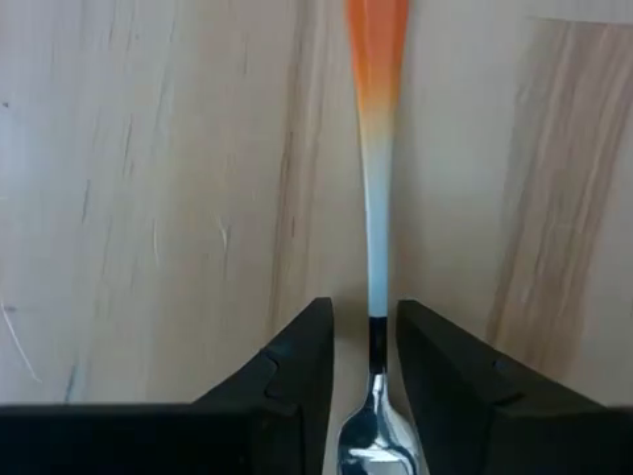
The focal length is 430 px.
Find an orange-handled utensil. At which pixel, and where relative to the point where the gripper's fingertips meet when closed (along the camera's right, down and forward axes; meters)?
(375, 198), offset (0.000, -0.029, -0.013)

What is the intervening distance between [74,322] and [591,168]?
127mm

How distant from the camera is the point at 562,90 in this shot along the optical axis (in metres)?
0.091

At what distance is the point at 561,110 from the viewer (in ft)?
0.299

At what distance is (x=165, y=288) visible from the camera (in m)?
0.104

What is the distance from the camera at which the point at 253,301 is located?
10.2 cm

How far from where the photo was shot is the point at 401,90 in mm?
95

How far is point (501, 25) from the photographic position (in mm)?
92

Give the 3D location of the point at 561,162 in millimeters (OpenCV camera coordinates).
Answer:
(54, -16, 92)

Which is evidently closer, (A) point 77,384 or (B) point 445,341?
(B) point 445,341

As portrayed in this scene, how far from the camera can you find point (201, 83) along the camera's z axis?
10.0 cm

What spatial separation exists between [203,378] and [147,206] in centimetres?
4.4

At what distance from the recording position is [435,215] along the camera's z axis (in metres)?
0.096

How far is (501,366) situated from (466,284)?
0.030 meters

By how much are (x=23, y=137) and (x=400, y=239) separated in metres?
0.095

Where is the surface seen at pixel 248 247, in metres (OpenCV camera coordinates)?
(-0.016, 0.002, 0.101)

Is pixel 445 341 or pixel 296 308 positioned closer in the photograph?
pixel 445 341
